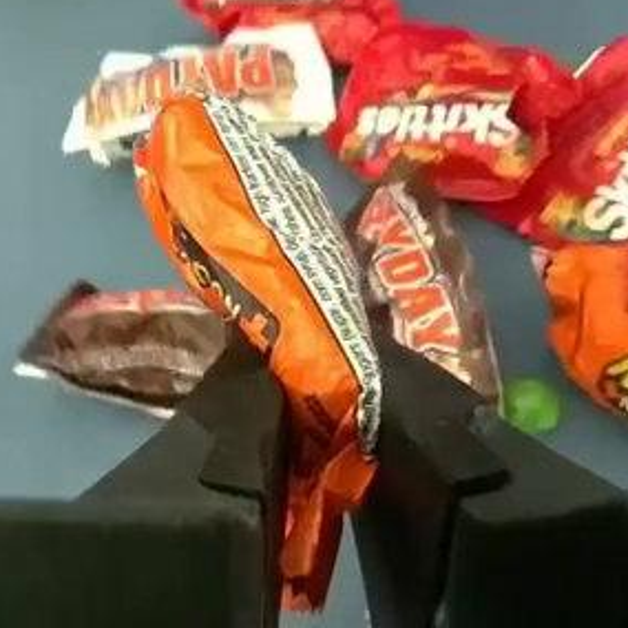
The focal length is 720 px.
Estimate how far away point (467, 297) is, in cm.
17.3
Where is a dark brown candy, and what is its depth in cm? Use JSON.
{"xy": [129, 343], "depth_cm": 20.7}
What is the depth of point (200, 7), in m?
0.29
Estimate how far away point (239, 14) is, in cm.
26.6
